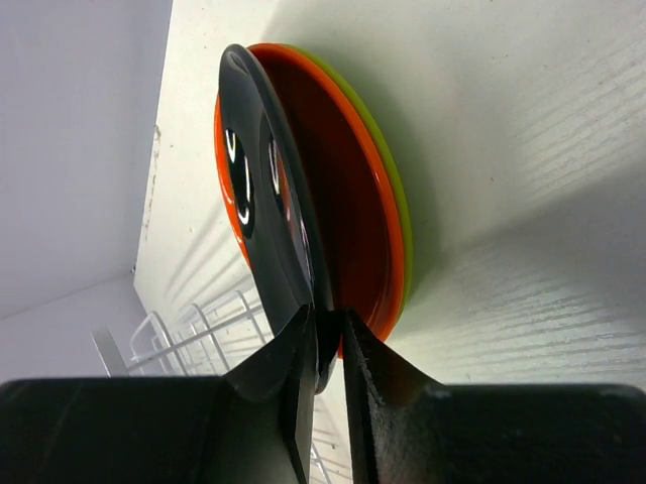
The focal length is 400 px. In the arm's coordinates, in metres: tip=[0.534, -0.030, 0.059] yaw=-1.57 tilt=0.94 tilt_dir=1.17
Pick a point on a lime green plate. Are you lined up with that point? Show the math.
Lime green plate: at (389, 171)
Where the gripper would land if it went straight down: (372, 273)
Gap right in the picture ≈ 0.000 m
Gap up in the picture ≈ 0.043 m
Picture right, in the arm's axes = (cos(yaw), sin(yaw)) = (cos(-1.57), sin(-1.57)) = (0.001, -1.000)
Picture up, in the arm's axes = (-sin(yaw), cos(yaw)) = (1.000, 0.001)
Move = gap right · picture right + gap up · picture up = 0.000 · (0.001, -1.000) + 0.043 · (1.000, 0.001) = (0.043, 0.000) m
New position = tip + move = (0.534, -0.030) + (0.043, 0.000) = (0.577, -0.030) m
Distance to move = √(0.043² + 0.000²) = 0.043 m
Lined up (within 0.02 m)? 0.043 ≥ 0.02, so no
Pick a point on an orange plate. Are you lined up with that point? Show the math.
Orange plate: at (343, 182)
Where the gripper would land if it went straight down: (372, 273)
Gap right in the picture ≈ -0.023 m
Gap up in the picture ≈ 0.032 m
Picture right, in the arm's axes = (cos(yaw), sin(yaw)) = (cos(-1.57), sin(-1.57)) = (0.001, -1.000)
Picture up, in the arm's axes = (-sin(yaw), cos(yaw)) = (1.000, 0.001)
Move = gap right · picture right + gap up · picture up = -0.023 · (0.001, -1.000) + 0.032 · (1.000, 0.001) = (0.032, 0.023) m
New position = tip + move = (0.534, -0.030) + (0.032, 0.023) = (0.566, -0.007) m
Distance to move = √(0.032² + 0.023²) = 0.039 m
Lined up (within 0.02 m)? 0.039 ≥ 0.02, so no
